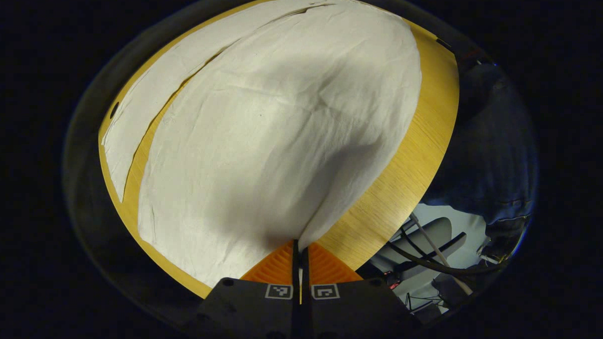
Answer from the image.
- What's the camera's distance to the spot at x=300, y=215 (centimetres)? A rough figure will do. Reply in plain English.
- Approximately 12 cm.
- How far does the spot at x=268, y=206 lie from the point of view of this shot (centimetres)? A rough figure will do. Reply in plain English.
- 12 cm from the camera.
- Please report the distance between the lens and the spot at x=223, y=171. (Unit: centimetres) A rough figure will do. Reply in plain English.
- Somewhere near 12 cm.
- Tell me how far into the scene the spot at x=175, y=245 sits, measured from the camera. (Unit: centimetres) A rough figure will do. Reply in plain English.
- The camera is 12 cm from the spot at x=175, y=245.
